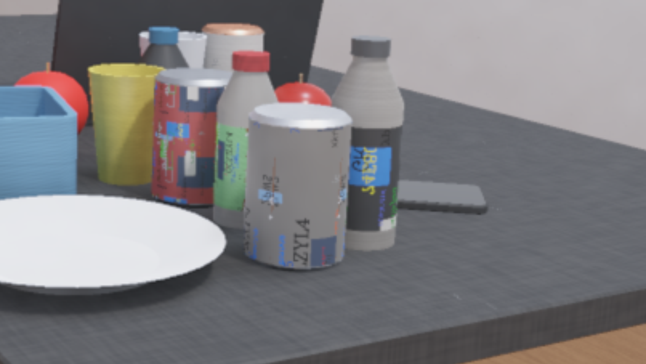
### Please tell me the depth of the point at (106, 117) as seen from the camera.
(A) 213.6cm (B) 101.5cm (C) 449.8cm
B

### Less than 66cm between the lens and the bottle located at (371, 143)?
(A) No (B) Yes
A

### Estimate depth: the plate located at (72, 242).
(A) 84.6cm (B) 23.9cm (C) 45.0cm
A

### I'd like to know the distance between the plate located at (72, 242) and the bottle located at (371, 143).
(A) 11.9cm (B) 6.1cm (C) 23.4cm
C

### What's the z-distance of the point at (459, 207) from the camera?
(A) 179.9cm (B) 101.0cm (C) 320.2cm (D) 570.0cm
B

### Please tell me the depth of the cup located at (124, 122) as seen from the camera.
(A) 101.3cm (B) 161.6cm (C) 63.5cm
A

